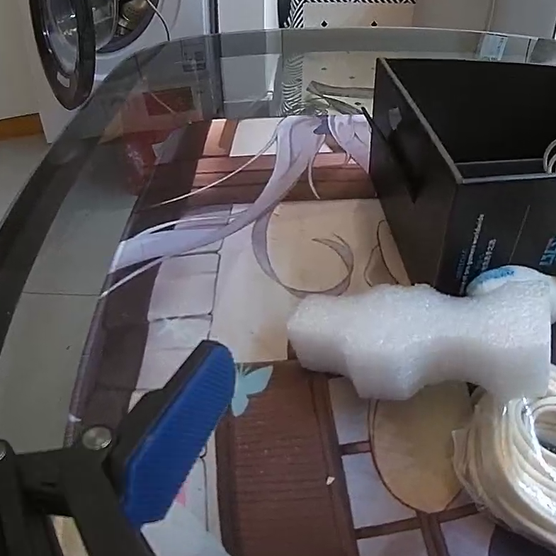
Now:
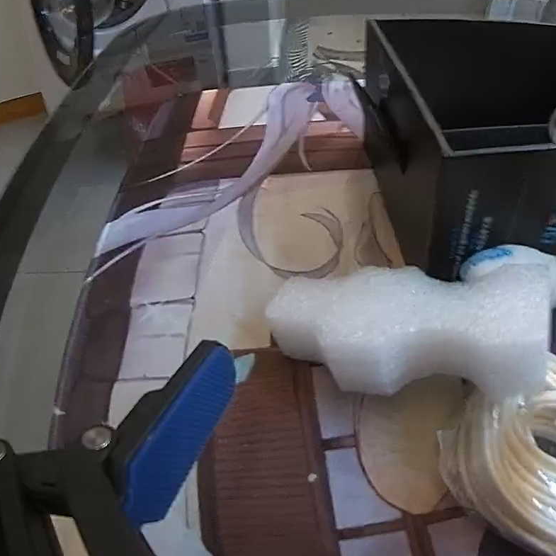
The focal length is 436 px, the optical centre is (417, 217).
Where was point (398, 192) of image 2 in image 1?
[406, 219]
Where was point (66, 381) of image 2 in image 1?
[82, 389]
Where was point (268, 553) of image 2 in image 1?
[288, 553]
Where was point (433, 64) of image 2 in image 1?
[436, 101]
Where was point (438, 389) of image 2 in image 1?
[447, 398]
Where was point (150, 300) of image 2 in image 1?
[168, 315]
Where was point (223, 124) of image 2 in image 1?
[234, 152]
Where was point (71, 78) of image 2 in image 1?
[71, 101]
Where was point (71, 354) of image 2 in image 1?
[87, 364]
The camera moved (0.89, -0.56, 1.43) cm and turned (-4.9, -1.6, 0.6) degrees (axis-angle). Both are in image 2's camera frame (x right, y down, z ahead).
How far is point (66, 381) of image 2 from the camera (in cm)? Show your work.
Match in image 1: (82, 389)
Lens distortion: too large to triangulate
Depth: about 12.3 cm
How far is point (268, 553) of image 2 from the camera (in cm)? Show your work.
Match in image 1: (288, 553)
Lens distortion: too large to triangulate
Depth: about 9.8 cm
